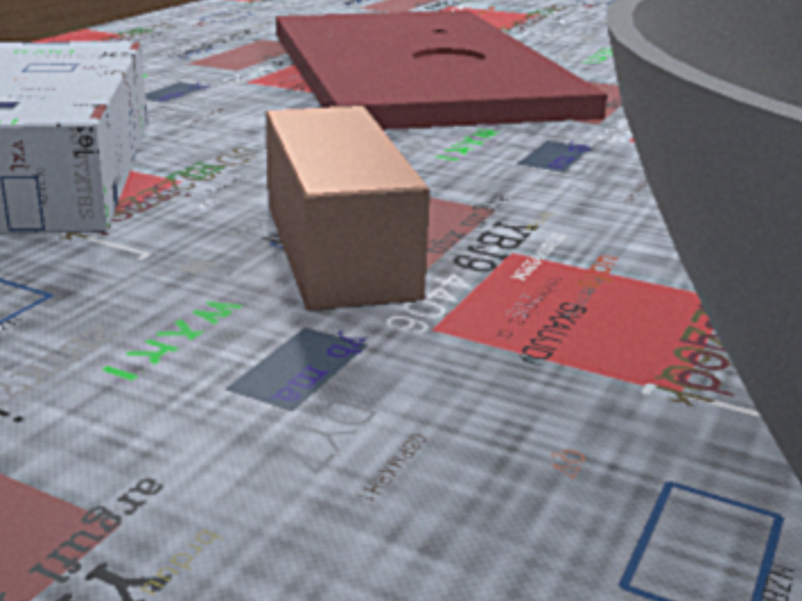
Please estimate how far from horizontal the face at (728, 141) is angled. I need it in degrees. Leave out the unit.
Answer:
73
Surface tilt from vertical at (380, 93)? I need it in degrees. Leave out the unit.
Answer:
89
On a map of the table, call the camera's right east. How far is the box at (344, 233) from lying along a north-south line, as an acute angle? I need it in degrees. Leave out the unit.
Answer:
15
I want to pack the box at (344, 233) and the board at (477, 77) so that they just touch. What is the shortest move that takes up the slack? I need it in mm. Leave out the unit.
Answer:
80
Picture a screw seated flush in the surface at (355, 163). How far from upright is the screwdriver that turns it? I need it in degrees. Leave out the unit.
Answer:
0
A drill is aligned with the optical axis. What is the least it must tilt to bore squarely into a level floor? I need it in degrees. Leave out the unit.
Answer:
64
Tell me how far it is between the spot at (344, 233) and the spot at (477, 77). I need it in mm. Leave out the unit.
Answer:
218
